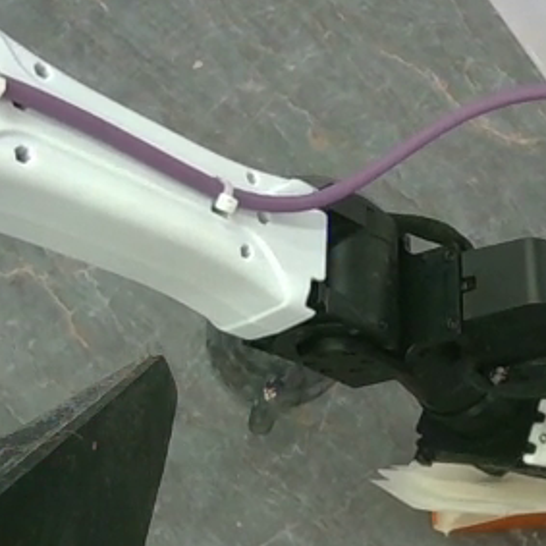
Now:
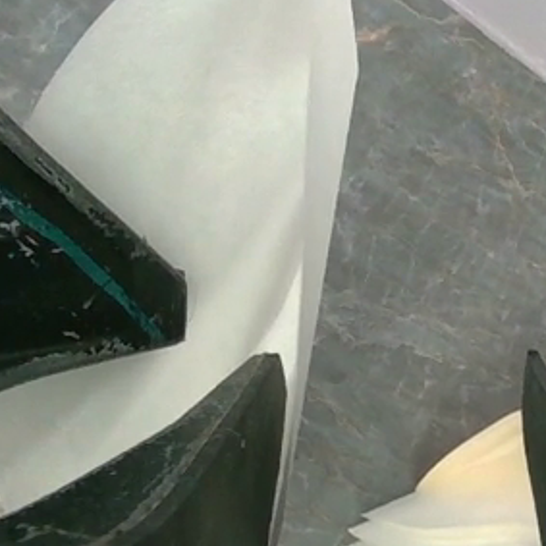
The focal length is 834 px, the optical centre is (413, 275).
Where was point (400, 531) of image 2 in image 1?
[418, 482]
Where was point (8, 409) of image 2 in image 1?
moved
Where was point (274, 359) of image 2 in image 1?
moved
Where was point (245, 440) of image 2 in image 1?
on the gripper
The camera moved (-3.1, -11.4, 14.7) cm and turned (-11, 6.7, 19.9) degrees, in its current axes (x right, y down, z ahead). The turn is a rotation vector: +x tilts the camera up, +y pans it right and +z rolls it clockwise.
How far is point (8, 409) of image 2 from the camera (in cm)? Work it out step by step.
Match in image 1: it moved, so can't triangulate
Depth by eye ≈ 12.9 cm
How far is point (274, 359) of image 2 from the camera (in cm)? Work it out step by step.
Match in image 1: it moved, so can't triangulate
Depth by eye ≈ 14.4 cm
